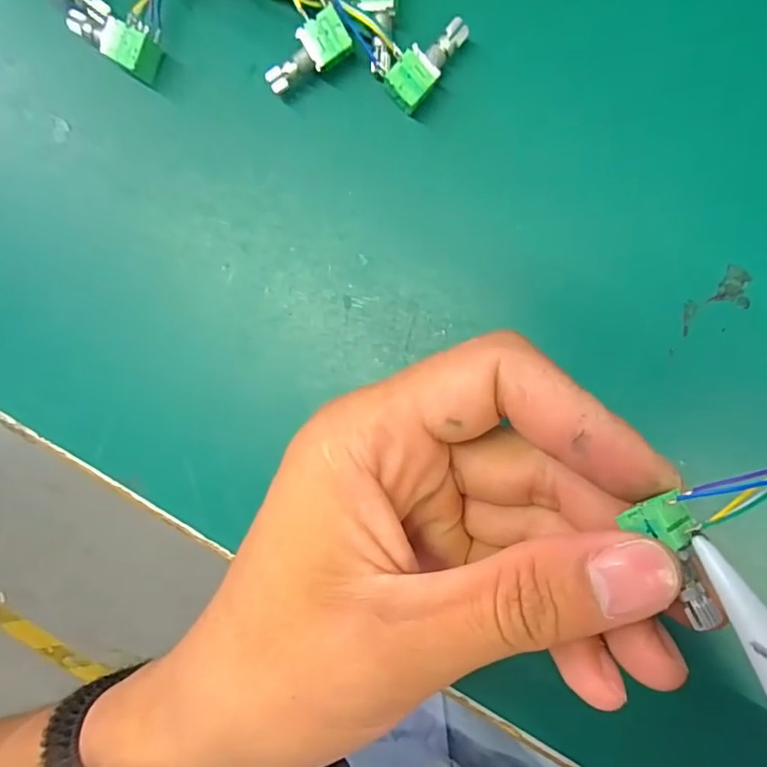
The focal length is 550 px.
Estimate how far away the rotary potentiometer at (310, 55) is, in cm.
16.7
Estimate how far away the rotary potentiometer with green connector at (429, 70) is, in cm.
16.8
